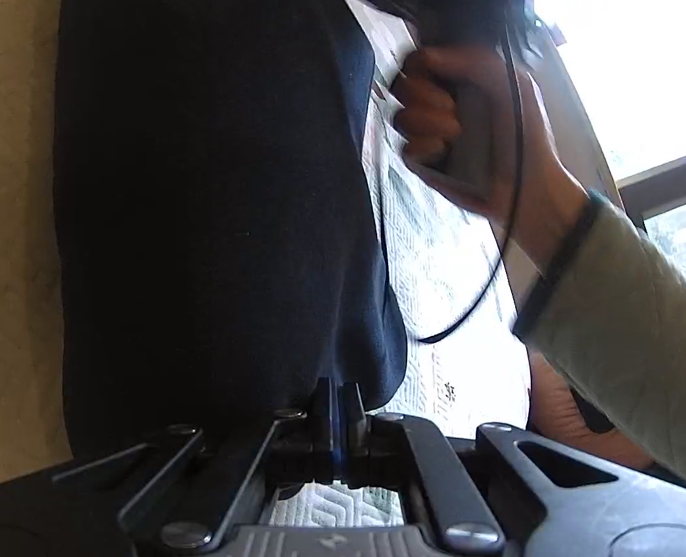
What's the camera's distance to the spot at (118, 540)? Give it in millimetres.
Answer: Around 53 mm.
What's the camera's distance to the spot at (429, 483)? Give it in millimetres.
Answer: Around 72 mm.
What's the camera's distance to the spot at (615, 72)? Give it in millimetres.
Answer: Around 1500 mm.
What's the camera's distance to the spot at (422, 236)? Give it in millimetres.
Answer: Around 566 mm.
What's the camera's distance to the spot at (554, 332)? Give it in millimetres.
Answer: Around 283 mm.
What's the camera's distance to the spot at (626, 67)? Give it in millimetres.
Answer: Around 1475 mm.
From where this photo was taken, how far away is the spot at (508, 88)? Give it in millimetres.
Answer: I'd estimate 262 mm.
